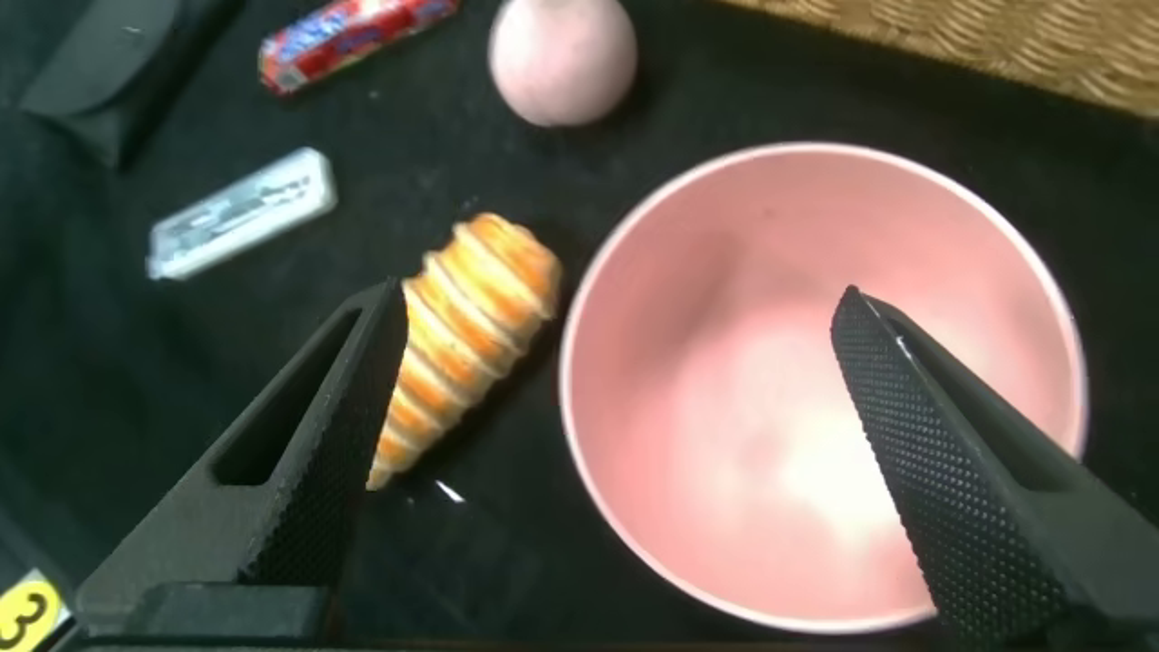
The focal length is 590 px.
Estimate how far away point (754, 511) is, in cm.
22.9
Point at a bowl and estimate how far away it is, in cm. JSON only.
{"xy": [815, 363], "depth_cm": 24.2}
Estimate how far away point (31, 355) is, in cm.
39.1
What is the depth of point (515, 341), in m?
0.269
